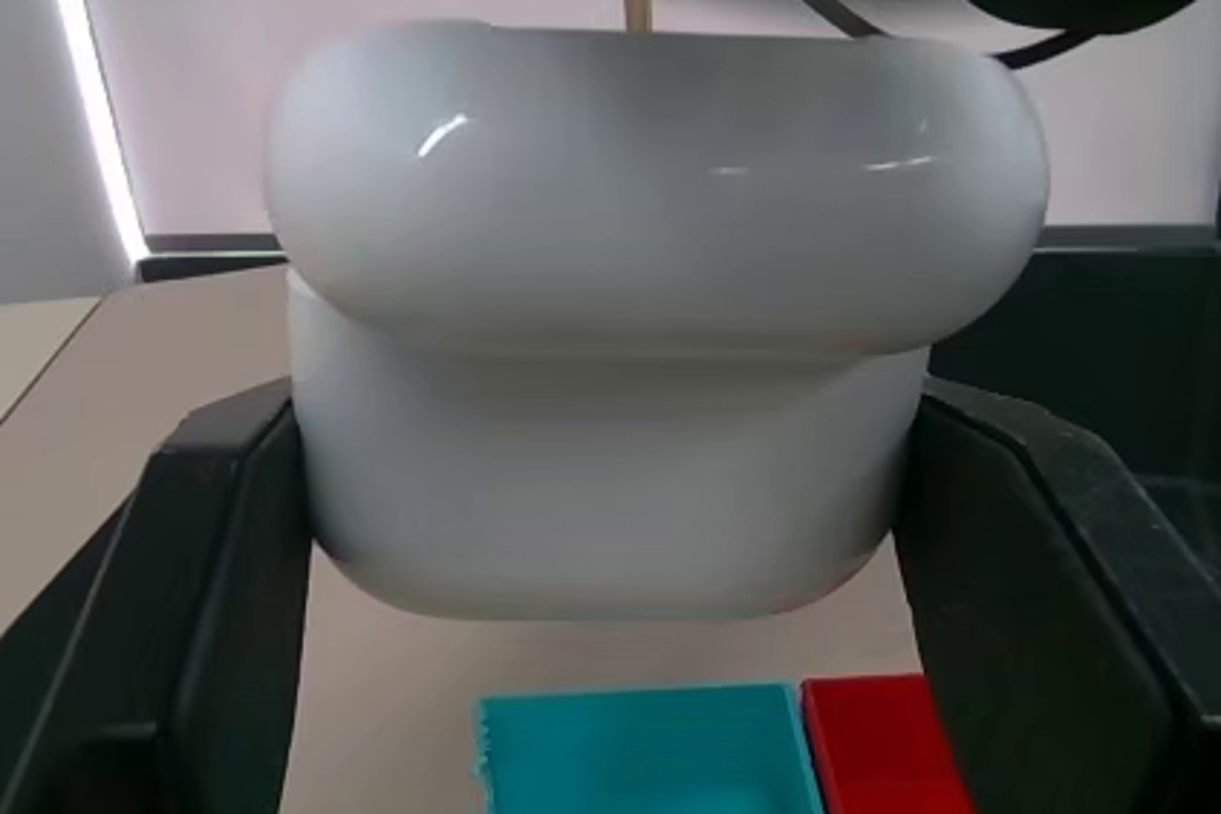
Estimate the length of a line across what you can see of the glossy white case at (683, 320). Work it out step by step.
Real span ≈ 4.8 cm
Edges: (292, 320), (968, 320)
Span in pixels = 968 − 292 = 676 px
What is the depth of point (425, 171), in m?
0.070
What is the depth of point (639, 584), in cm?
9.1
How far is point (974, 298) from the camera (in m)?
0.075
